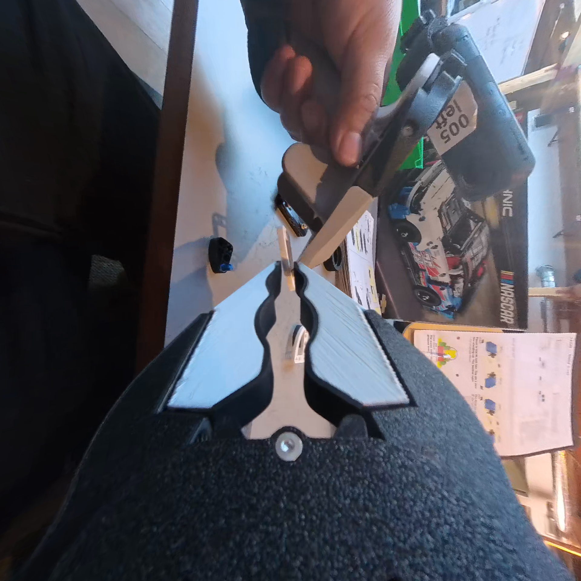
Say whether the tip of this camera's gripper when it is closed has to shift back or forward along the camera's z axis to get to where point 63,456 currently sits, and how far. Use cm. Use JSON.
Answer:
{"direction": "forward", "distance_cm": 2.8}

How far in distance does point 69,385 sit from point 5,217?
0.12 meters

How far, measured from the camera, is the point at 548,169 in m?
4.77

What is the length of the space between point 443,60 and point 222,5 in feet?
0.55

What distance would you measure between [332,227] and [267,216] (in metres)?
0.10

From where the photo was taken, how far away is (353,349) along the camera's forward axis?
0.263 feet

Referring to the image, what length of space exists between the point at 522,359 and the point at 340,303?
72.1 cm

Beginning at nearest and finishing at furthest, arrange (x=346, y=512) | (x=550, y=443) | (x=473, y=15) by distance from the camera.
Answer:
(x=346, y=512) < (x=550, y=443) < (x=473, y=15)

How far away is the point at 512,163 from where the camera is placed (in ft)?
0.53

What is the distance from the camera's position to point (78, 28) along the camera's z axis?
0.20 meters

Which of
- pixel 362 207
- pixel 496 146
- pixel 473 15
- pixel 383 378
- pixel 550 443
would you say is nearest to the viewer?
pixel 383 378

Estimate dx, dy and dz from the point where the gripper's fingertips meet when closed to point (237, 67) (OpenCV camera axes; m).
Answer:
(-0.042, -0.166, 0.044)

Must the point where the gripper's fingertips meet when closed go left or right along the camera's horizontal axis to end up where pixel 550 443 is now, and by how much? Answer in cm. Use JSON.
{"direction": "right", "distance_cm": 63.1}

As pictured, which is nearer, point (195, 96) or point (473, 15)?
point (195, 96)

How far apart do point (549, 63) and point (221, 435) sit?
7329 millimetres

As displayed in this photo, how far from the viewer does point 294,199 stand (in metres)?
0.18

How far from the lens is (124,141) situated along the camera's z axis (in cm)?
22.9

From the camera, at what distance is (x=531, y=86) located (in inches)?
173.30

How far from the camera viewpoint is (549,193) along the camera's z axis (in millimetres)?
4764

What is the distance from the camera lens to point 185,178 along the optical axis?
157mm

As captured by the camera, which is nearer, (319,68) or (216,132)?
(319,68)

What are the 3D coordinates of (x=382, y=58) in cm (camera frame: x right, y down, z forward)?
(5.0, -12.6, 13.2)

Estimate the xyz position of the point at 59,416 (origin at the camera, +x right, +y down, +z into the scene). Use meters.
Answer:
(-0.169, 0.092, 0.178)

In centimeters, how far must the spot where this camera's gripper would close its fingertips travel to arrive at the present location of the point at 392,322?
61.6

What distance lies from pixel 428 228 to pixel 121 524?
609 mm

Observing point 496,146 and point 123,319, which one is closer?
point 496,146

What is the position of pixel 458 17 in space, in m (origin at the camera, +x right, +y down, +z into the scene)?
(1.463, -2.377, 2.122)
